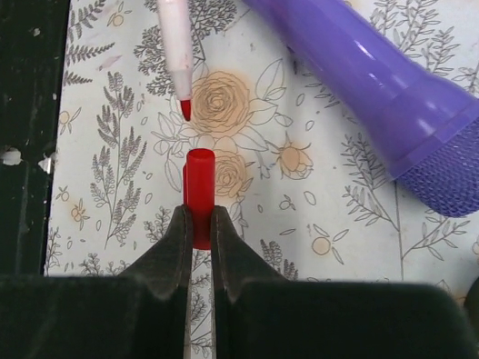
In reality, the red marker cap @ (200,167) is 1.2 cm wide.
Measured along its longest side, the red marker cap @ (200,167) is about 4.0 cm.
